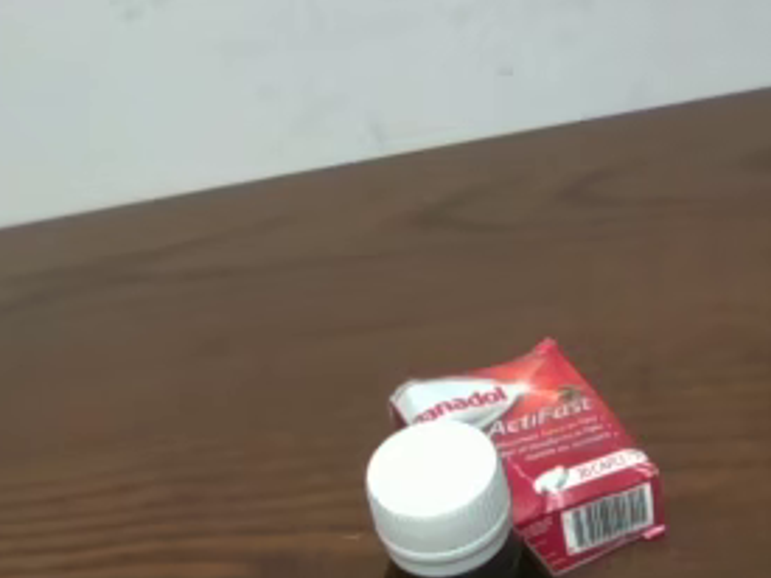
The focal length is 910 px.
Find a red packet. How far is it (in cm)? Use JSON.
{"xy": [581, 475], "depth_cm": 29.4}
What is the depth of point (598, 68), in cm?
58.3
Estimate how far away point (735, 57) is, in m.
0.58
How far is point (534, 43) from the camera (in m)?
0.57
